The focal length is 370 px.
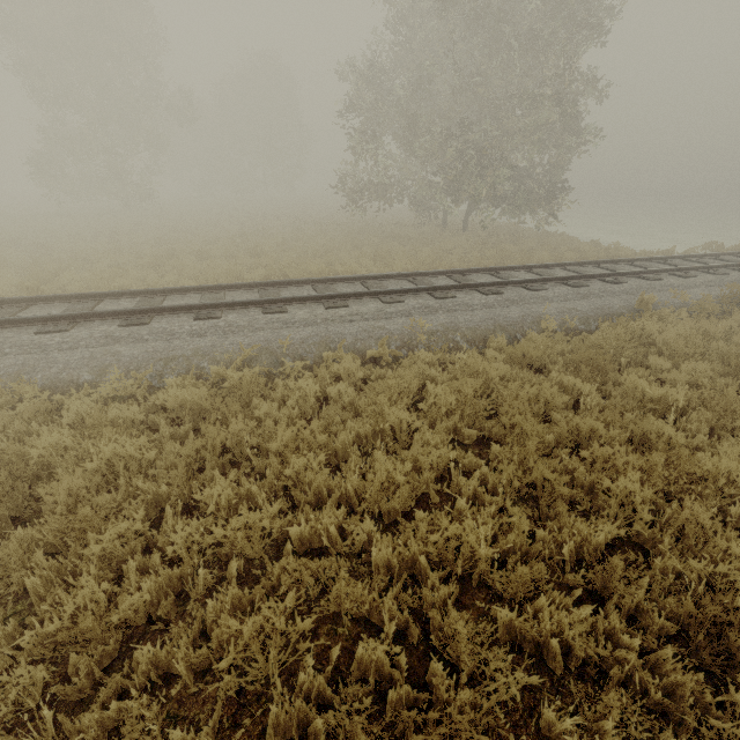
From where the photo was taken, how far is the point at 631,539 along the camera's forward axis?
3941 millimetres

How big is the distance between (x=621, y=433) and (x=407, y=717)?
4.20 metres

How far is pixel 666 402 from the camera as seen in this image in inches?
223

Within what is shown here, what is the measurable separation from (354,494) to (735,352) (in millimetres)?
8394

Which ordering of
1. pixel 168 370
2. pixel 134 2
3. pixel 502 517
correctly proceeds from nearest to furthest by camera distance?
pixel 502 517 < pixel 168 370 < pixel 134 2

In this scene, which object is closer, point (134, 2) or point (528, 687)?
point (528, 687)

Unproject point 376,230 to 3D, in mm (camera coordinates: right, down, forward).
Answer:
(371, -8120, 21562)

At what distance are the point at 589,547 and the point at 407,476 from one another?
6.29ft

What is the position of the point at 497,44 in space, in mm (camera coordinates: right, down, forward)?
(5007, -12755, 14500)

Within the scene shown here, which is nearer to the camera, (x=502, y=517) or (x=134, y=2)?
(x=502, y=517)

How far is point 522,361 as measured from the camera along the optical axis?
7.12 meters

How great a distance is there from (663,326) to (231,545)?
9.51 m

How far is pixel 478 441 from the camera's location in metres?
5.41

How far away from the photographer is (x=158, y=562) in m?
3.43

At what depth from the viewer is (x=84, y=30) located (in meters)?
23.0

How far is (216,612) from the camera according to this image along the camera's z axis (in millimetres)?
3023

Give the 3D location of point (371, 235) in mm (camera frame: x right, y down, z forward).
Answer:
(97, -7549, 20734)

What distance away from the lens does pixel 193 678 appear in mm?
2840

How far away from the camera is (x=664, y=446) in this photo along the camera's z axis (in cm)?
458

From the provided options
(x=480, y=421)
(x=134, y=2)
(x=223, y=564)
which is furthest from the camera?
(x=134, y=2)

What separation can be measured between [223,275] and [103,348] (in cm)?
560

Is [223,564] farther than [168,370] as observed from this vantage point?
No
